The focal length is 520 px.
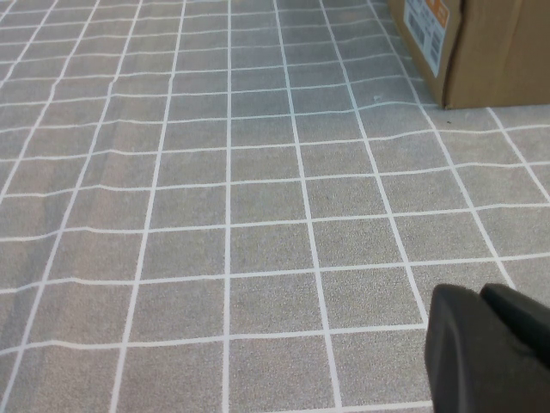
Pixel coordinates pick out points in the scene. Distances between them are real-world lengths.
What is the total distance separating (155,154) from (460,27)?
224 millimetres

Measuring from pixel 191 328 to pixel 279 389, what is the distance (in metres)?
0.055

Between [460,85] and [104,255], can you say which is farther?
[460,85]

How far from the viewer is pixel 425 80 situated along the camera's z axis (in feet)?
1.379

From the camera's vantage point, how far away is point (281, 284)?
0.278 m

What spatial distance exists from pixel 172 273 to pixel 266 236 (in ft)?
0.191

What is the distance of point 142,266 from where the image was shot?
29.2 cm

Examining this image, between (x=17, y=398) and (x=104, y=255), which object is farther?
(x=104, y=255)

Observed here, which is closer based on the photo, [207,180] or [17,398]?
[17,398]

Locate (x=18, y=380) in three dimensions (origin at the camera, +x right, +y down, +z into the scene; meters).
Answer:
(-0.117, 0.075, 0.243)

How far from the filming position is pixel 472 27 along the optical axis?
0.347 m

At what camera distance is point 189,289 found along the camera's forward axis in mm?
278

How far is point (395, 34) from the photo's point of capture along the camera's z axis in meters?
0.491

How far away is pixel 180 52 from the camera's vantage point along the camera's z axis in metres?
0.486

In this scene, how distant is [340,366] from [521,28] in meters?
0.258

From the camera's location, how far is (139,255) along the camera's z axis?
0.298m

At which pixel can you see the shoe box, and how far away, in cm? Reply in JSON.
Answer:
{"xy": [481, 52], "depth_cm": 35.9}

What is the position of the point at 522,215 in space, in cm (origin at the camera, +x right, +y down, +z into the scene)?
(14.6, -0.2, 30.7)
